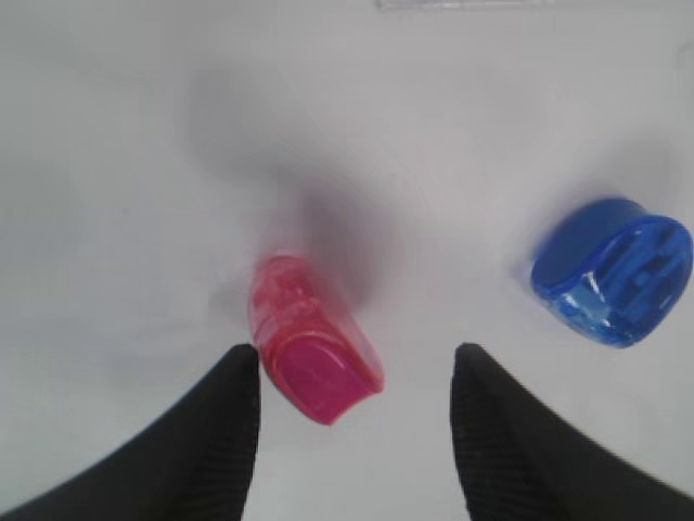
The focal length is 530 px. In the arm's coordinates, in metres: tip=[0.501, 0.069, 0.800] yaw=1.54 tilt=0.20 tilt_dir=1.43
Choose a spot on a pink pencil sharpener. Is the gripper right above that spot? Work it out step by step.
Pink pencil sharpener: pixel (309, 356)
Going straight down, the gripper lands at: (358, 383)
Gap right in the image ~ -0.011 m
Gap up in the image ~ 0.010 m
Image right, in the arm's axes = (cos(yaw), sin(yaw)) = (cos(1.54), sin(1.54)) = (0.031, 1.000)
Image up, in the arm's axes = (-sin(yaw), cos(yaw)) = (-1.000, 0.031)
Move = gap right * image right + gap up * image up = -0.011 * (0.031, 1.000) + 0.010 * (-1.000, 0.031) = (-0.010, -0.011) m
New position = tip + move = (0.501, 0.069) + (-0.010, -0.011) = (0.491, 0.058) m
Distance to move = sqrt((-0.010)**2 + (-0.011)**2) = 0.015 m
Lined up (within 0.02 m)? 0.015 < 0.02, so yes
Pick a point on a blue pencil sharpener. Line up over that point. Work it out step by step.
Blue pencil sharpener: pixel (614, 272)
Going straight down, the gripper lands at: (358, 383)
Gap right in the image ~ 0.075 m
Gap up in the image ~ 0.012 m
Image right, in the arm's axes = (cos(yaw), sin(yaw)) = (cos(1.54), sin(1.54)) = (0.031, 1.000)
Image up, in the arm's axes = (-sin(yaw), cos(yaw)) = (-1.000, 0.031)
Move = gap right * image right + gap up * image up = 0.075 * (0.031, 1.000) + 0.012 * (-1.000, 0.031) = (-0.010, 0.075) m
New position = tip + move = (0.501, 0.069) + (-0.010, 0.075) = (0.491, 0.144) m
Distance to move = sqrt((-0.010)**2 + 0.075**2) = 0.076 m
Lined up before the move (within 0.02 m)? 0.076 >= 0.02, so no
